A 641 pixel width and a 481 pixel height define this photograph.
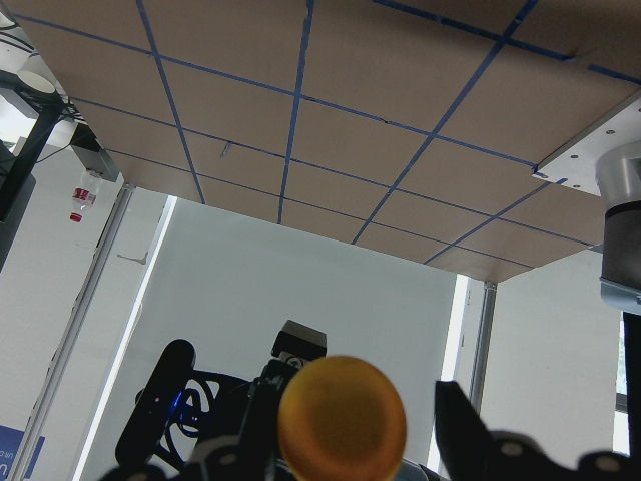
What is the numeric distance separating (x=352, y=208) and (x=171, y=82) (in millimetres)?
544

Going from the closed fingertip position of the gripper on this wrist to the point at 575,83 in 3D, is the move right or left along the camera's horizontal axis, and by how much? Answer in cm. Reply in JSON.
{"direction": "right", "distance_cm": 31.5}

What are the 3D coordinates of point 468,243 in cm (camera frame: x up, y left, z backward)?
(-1.5, -37.8, -123.5)

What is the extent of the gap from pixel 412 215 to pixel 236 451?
106.7 cm

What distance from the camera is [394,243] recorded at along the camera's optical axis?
1376 mm

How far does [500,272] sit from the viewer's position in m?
1.41

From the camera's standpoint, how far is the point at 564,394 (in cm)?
242.6

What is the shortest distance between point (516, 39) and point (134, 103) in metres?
0.71

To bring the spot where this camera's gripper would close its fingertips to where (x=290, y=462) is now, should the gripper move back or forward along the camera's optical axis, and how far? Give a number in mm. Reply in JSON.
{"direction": "back", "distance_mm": 50}

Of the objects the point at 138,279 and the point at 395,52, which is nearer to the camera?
the point at 395,52

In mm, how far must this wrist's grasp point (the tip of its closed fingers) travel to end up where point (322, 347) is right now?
97

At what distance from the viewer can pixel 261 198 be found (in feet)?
4.19

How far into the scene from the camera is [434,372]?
228.4 cm

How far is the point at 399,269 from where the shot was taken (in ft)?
7.74

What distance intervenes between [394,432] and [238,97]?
772 millimetres

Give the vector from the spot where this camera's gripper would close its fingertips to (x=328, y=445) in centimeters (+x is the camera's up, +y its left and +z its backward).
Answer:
(0.6, 1.0, 3.9)

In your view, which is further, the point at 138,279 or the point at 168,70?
the point at 138,279

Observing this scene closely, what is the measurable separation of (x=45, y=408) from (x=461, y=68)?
1.29 meters

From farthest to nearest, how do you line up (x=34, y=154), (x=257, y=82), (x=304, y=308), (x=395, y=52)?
(x=304, y=308) > (x=34, y=154) > (x=257, y=82) > (x=395, y=52)

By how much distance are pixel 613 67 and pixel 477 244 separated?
703 mm

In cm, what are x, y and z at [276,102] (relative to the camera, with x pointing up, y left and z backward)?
(23.5, 8.6, -80.8)

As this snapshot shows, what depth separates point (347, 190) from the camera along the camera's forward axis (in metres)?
1.10

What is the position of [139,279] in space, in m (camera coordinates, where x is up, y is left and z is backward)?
(-0.211, 0.945, -2.344)

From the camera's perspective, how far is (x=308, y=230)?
145.0 centimetres

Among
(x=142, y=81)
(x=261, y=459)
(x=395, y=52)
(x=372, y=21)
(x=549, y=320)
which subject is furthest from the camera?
(x=549, y=320)

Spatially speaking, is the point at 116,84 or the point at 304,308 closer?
the point at 116,84

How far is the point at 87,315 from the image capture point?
129.1 cm
